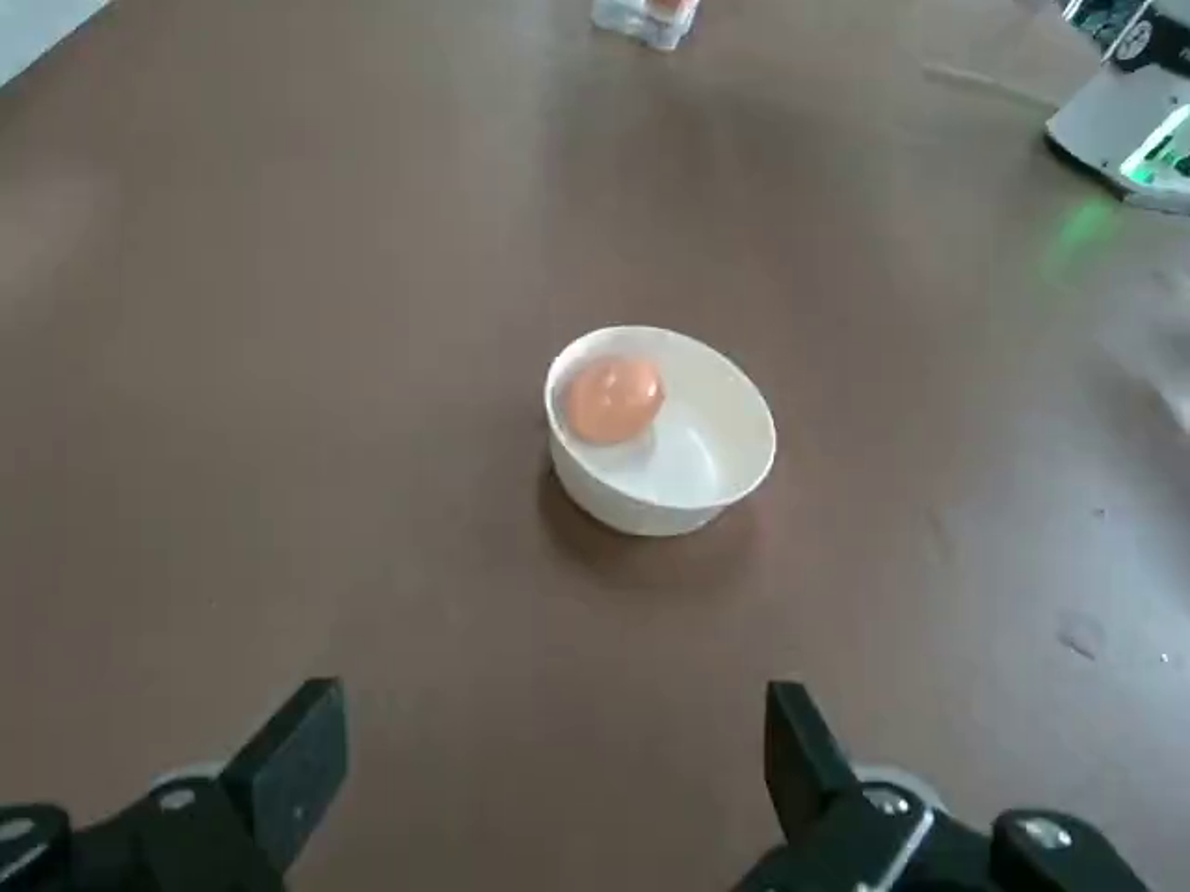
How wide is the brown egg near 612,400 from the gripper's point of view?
0.051 metres
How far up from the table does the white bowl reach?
0.047 metres
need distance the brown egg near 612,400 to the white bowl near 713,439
0.065 metres
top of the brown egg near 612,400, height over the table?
0.045 metres
